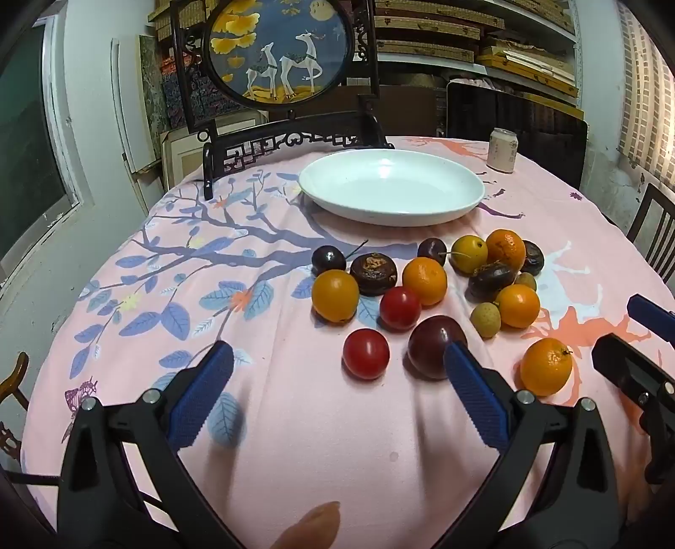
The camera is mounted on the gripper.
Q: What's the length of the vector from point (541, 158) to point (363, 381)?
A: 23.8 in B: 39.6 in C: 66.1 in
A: C
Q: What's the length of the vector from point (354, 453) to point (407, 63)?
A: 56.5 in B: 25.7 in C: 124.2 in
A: A
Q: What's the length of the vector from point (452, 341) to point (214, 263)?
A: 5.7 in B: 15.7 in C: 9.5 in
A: C
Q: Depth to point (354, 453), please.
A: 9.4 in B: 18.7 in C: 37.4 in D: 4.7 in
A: D
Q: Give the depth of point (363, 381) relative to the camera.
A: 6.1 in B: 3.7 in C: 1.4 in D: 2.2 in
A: A
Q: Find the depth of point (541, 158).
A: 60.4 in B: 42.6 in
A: B
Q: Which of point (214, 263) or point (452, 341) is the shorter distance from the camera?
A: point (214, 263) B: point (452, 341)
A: B
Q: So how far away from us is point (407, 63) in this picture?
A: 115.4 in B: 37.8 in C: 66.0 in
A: B
